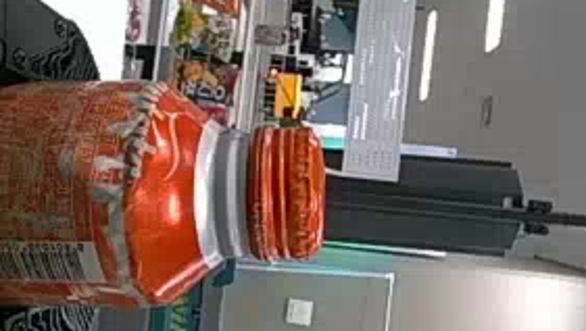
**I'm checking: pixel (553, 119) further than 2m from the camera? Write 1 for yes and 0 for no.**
1

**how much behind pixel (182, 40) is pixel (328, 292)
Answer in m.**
0.77m, approximately.

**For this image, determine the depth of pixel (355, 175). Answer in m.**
About 1.60m.

